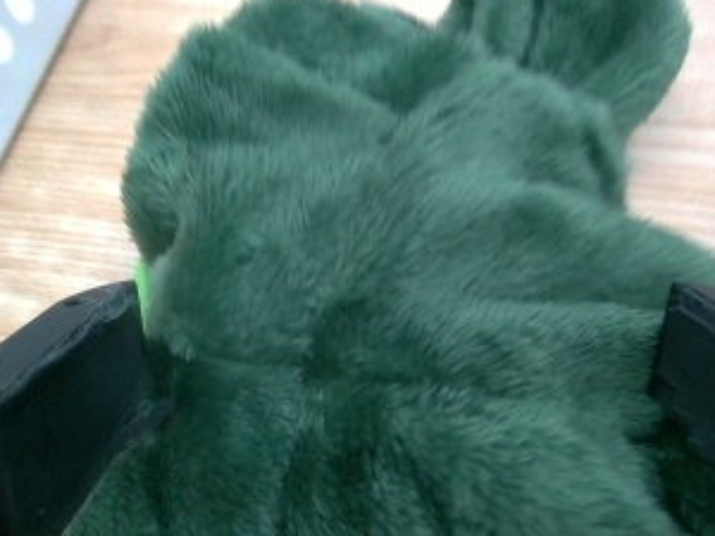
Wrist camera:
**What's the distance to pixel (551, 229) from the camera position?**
88 millimetres

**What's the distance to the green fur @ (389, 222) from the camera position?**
89 millimetres

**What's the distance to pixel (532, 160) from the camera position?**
96 millimetres

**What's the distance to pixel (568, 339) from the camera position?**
78 millimetres

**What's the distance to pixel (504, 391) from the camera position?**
78 millimetres

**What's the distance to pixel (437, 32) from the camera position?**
109 millimetres

